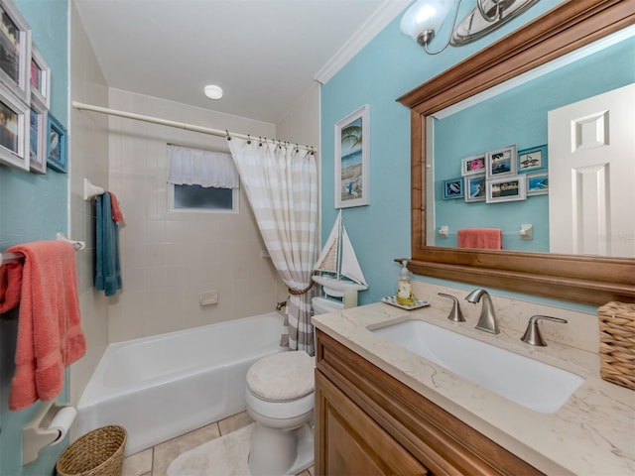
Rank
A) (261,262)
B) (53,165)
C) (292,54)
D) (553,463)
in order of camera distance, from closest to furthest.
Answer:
1. (553,463)
2. (53,165)
3. (292,54)
4. (261,262)

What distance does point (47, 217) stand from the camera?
956 millimetres

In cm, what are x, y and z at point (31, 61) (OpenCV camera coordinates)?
(-95, -59, 79)

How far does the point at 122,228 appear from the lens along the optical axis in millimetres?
1940

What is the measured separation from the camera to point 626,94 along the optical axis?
2.03 ft

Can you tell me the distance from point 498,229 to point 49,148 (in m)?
1.75

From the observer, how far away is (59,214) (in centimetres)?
106

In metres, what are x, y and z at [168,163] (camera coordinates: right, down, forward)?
(-1.32, -0.66, 2.09)

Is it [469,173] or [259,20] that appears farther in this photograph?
[259,20]

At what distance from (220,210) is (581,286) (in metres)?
2.40

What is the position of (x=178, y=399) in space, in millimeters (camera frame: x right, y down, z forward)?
(-858, 992, 1461)

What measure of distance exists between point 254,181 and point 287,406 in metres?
1.36

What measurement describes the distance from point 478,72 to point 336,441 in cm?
144

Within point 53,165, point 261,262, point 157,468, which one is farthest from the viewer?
point 261,262

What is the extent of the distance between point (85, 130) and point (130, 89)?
765mm

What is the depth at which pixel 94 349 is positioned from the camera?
1531mm

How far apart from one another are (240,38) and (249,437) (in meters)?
2.43

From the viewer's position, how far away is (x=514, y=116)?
829 mm

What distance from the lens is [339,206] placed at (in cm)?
167

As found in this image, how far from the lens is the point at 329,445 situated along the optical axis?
0.87m

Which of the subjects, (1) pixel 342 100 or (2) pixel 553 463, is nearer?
(2) pixel 553 463

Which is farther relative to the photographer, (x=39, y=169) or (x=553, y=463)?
(x=39, y=169)

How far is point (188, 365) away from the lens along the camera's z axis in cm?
205
